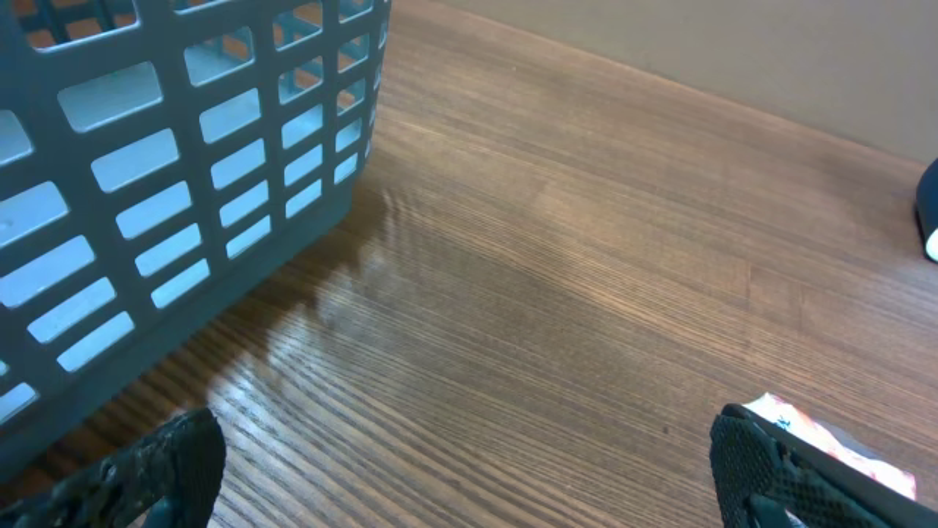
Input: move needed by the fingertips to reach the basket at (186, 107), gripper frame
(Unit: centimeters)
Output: 9.1 cm left; 5.1 cm up; 8.8 cm forward
